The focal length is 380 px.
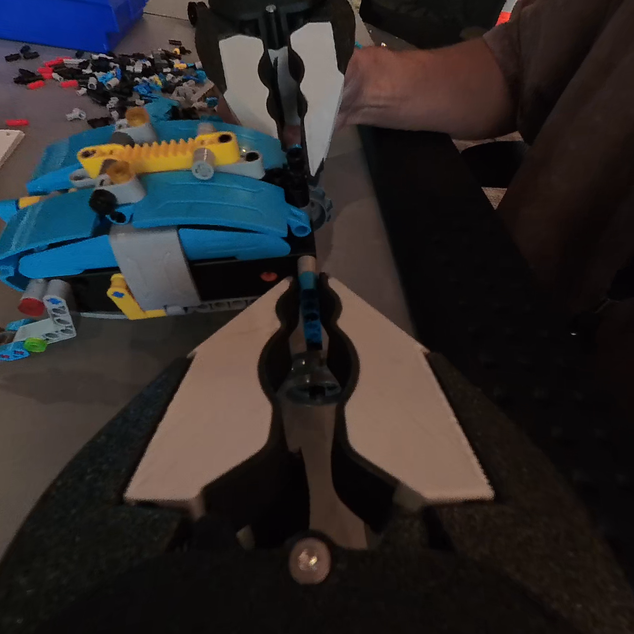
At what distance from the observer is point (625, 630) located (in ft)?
0.160

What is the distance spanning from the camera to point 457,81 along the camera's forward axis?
380 millimetres

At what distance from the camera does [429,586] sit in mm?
49

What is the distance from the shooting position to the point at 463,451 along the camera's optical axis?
0.234 ft

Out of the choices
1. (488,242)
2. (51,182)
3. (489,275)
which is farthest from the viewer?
(488,242)

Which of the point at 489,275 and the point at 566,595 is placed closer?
the point at 566,595

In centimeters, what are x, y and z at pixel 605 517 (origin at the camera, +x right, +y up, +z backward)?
(12.6, -8.7, -16.5)

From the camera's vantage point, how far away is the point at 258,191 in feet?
0.455

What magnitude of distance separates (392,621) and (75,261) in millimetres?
144

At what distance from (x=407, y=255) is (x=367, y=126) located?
0.689 ft

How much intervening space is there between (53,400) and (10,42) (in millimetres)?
507

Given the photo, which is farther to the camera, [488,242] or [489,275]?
[488,242]

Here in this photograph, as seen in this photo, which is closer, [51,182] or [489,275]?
[51,182]

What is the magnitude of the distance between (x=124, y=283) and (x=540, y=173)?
327 millimetres

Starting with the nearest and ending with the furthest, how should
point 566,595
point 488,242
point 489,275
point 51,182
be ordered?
point 566,595, point 51,182, point 489,275, point 488,242

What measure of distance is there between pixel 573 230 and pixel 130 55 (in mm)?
521

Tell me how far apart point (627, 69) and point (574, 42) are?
0.102 meters

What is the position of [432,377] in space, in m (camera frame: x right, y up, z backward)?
(0.027, -0.014, -0.088)

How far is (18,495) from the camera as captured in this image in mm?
155

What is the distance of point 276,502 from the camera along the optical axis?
6.61 inches

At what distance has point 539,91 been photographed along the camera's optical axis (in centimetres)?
35.6

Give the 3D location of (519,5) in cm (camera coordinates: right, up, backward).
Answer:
(19.8, 30.4, -36.9)

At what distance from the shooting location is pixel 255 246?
13.8cm
